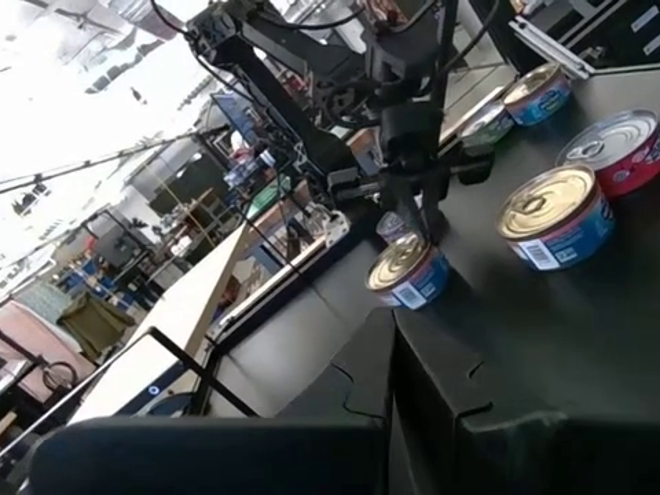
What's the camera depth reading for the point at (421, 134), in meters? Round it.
0.4
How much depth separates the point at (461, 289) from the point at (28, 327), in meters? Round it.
3.4
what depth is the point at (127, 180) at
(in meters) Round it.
3.8
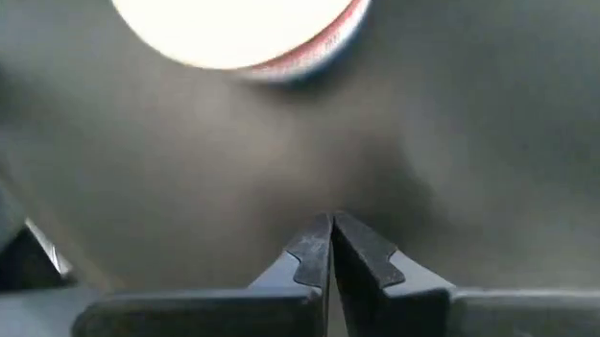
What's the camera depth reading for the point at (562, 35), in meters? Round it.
0.1
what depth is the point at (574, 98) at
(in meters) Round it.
0.1
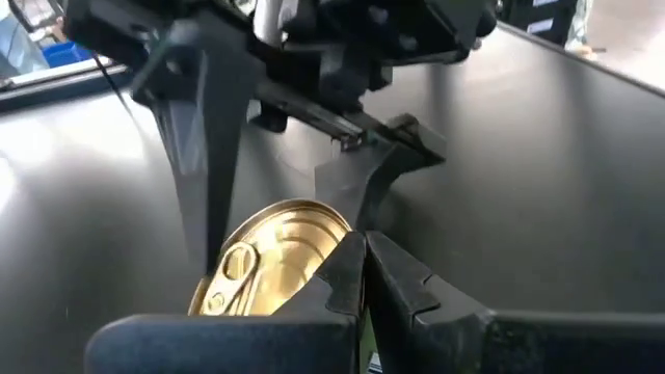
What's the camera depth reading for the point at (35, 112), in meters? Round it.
0.5
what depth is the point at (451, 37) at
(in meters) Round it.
0.1
